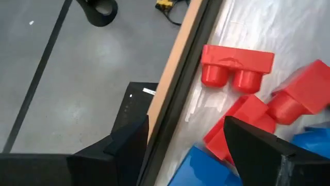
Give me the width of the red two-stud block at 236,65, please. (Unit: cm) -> around 3.8 centimetres
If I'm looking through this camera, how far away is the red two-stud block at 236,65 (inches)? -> around 6.3 inches
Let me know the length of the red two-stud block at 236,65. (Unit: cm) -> around 6.0 centimetres
